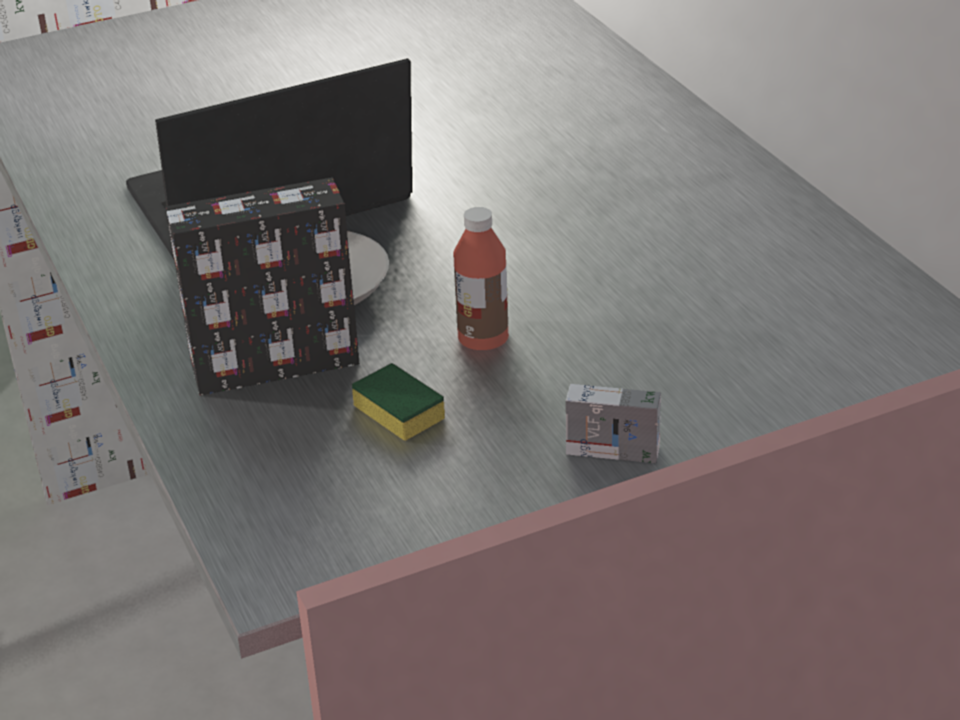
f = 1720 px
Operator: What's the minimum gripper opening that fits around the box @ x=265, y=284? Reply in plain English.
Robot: The box @ x=265, y=284 is approximately 0.18 meters in width.
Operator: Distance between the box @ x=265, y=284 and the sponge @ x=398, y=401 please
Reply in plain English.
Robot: The distance of the box @ x=265, y=284 from the sponge @ x=398, y=401 is about 0.18 meters.
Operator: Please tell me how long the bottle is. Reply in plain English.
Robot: The maximum extent of the bottle is roughly 0.16 meters.
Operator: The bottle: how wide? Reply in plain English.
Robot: The physical width of the bottle comes out to 0.06 meters.
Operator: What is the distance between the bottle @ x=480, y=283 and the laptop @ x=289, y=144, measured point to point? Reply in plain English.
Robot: In the real scene, the bottle @ x=480, y=283 and the laptop @ x=289, y=144 are separated by 0.34 meters, point to point.
